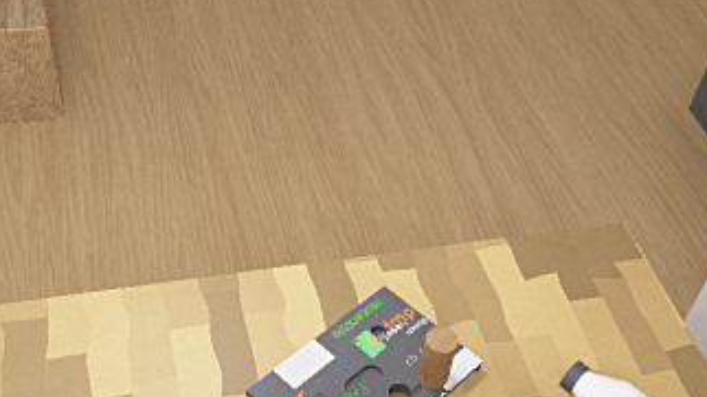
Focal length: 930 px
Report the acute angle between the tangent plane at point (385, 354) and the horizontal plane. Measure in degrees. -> 1
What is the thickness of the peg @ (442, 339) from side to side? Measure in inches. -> 1
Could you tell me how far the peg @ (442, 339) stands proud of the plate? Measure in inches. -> 2
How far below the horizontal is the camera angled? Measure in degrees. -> 44
